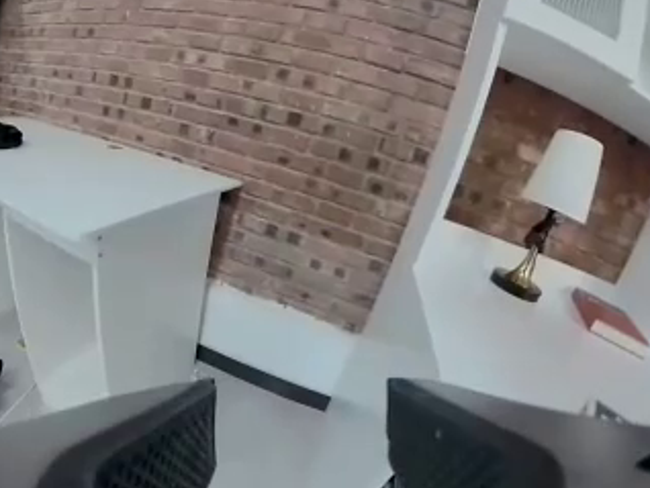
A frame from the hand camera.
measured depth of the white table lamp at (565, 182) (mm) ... 538
